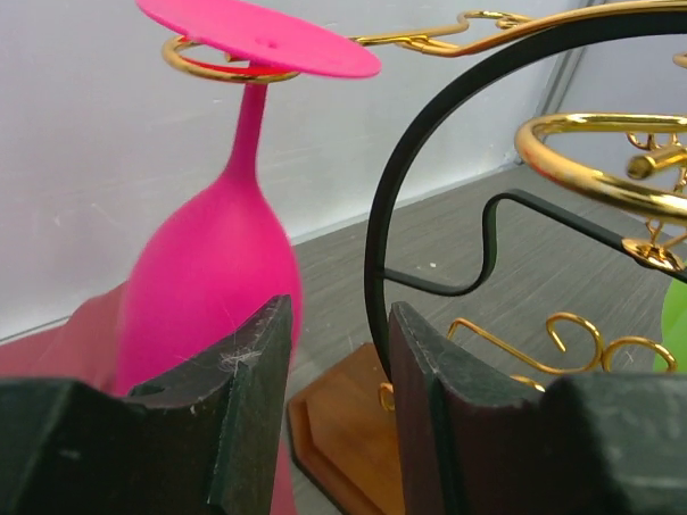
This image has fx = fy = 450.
Query: Guess how far the spot at 684,40 is from the lens.
Result: 0.623 m, roughly.
Query: Work out which of the spot at 152,109 and the spot at 58,371 is closer to the camera.
Result: It's the spot at 58,371.
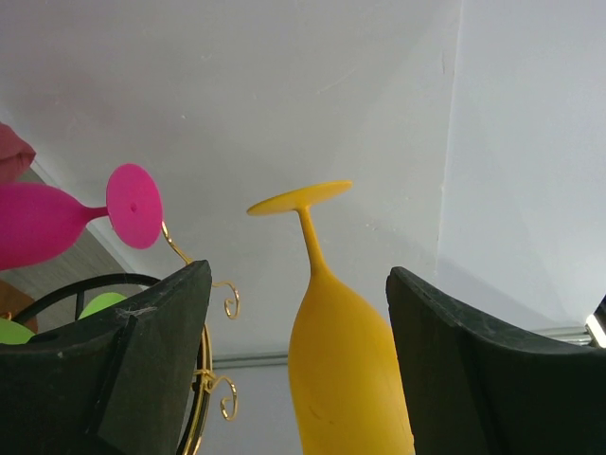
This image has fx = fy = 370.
Query: Guess how far the spot at 318,27 is from the lens.
Result: 0.410 m, roughly.
Query: Work out which of the spot at 33,213 and the spot at 237,91 is closer to the camera.
Result: It's the spot at 33,213.
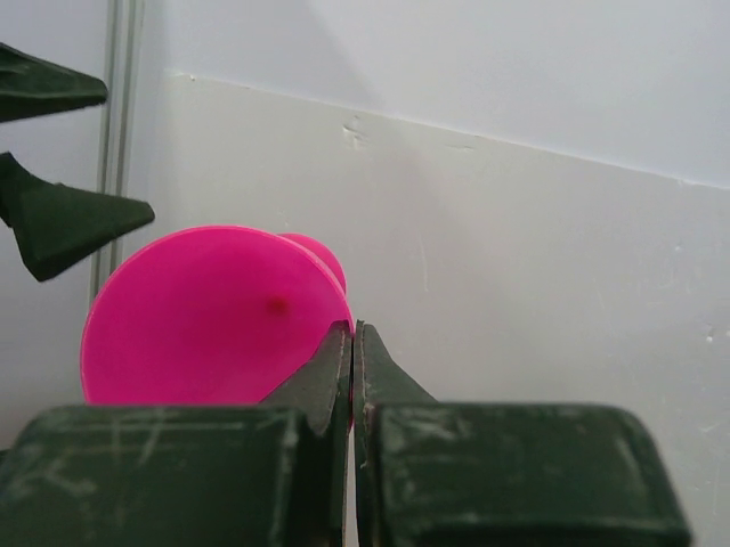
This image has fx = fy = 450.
Query: Guess how far the spot at 171,84 is from the lens.
Result: 0.600 m, roughly.
Query: Work out which of the spot at 419,246 and the spot at 47,188 is closer to the camera.
Result: It's the spot at 47,188.
